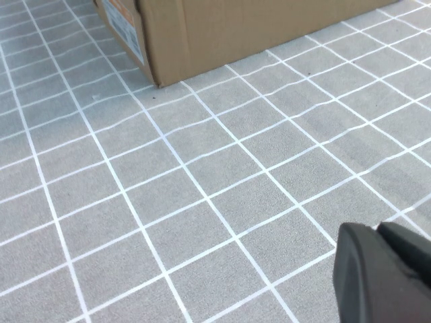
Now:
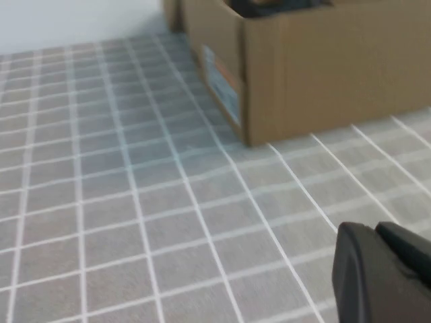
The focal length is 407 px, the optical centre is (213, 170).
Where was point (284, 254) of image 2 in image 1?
[202, 190]
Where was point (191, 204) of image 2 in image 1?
[100, 158]
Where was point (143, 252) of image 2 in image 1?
[50, 218]
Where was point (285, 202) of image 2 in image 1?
[201, 139]
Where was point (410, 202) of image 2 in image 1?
[326, 118]
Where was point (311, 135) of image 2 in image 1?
[225, 66]
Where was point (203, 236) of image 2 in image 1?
[116, 189]
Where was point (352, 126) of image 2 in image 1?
[267, 52]
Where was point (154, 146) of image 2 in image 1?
[55, 102]
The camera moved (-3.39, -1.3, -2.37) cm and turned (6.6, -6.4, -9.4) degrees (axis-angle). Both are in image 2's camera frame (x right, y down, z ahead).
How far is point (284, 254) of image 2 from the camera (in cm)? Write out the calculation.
Same point in image 1: (202, 190)
Lens distortion: small
With the camera's turn undone = (202, 190) rotated by (-6.6, 6.4, 9.4) degrees = (240, 239)
Parallax in x = 240 - 284 = -44 px
Pixels from centre = 240 - 213 = 27 px
Depth = (focal length × move right - pixels from centre × move ahead) / parallax = (407 × (-3.39) - 27 × (-2.37)) / (-44) = (-1379.73 - (-63.99)) / (-44) = -1315.74 / (-44) = 29.9 cm
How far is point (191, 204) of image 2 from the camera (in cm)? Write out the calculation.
Same point in image 1: (100, 158)
Lens distortion: small
With the camera's turn undone = (100, 158) rotated by (-6.6, 6.4, 9.4) degrees = (147, 190)
Parallax in x = 147 - 191 = -44 px
Pixels from centre = 147 - 213 = -66 px
Depth = (focal length × move right - pixels from centre × move ahead) / parallax = (407 × (-3.39) - (-66) × (-2.37)) / (-44) = (-1379.73 - 156.42) / (-44) = -1536.15 / (-44) = 34.9 cm
